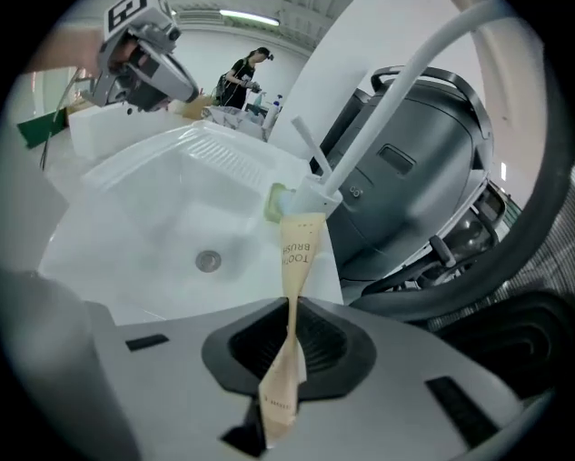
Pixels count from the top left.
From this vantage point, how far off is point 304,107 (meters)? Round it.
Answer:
0.51 m
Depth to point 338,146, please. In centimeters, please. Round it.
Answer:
57 cm
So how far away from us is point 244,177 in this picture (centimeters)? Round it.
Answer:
39 cm
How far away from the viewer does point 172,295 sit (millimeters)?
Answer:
229 mm
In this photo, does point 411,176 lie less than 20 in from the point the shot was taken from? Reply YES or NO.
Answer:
YES
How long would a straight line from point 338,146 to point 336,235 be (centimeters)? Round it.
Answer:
43 cm
